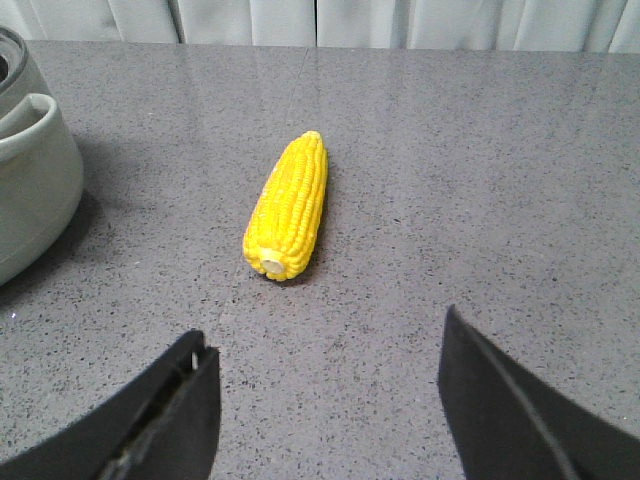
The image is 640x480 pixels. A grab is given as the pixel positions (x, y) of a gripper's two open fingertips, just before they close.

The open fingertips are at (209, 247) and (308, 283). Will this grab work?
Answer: No

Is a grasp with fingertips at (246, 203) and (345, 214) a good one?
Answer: Yes

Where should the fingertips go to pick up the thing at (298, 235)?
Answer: [[256, 199], [338, 213]]

